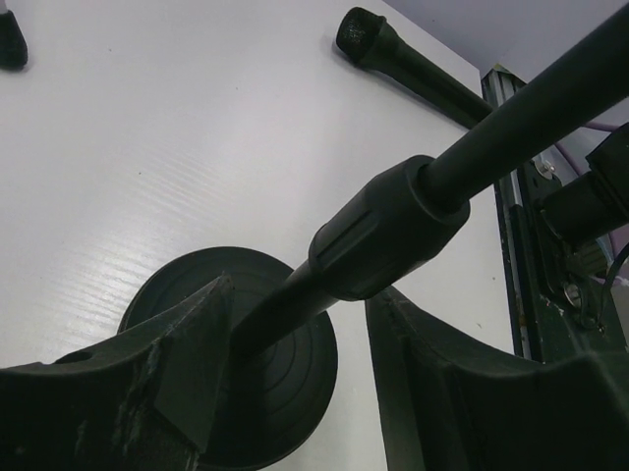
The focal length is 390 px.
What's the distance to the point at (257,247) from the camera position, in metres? 0.233 m
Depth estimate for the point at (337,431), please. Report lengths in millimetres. 201 mm
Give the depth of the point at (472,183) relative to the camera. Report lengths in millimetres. 82 mm
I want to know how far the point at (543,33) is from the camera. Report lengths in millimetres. 545 mm
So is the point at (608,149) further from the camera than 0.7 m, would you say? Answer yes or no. No
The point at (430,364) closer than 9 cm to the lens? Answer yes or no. Yes
